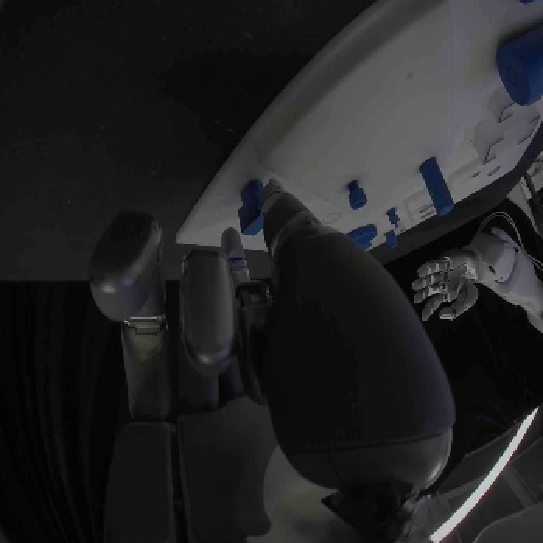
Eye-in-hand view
Question: How far from the camera would you say point (181, 77) is (mm)? Roughly is fine.
Answer: approximately 69mm

Question: So how far away from us is point (271, 142) in this picture (mm)? Roughly is fine.
Answer: approximately 94mm

Question: Roughly how far is point (181, 77) from point (383, 237) in the actual scene (mm)? Roughly is fine.
Answer: approximately 383mm

Question: Distance of point (271, 142) relative to point (375, 175) (mm)? Roughly is fine.
Answer: approximately 91mm

Question: Report the depth value at point (428, 58). (in mm) Roughly is fine.
Answer: approximately 56mm

Question: Point (417, 87) closer than 30mm to the lens? (Y/N)
Answer: N

Question: Is it point (383, 237) or point (375, 175) that's closer to the camera?
Answer: point (375, 175)

Question: What's the depth of point (238, 94) in this frame (mm)? Roughly is fine.
Answer: approximately 85mm

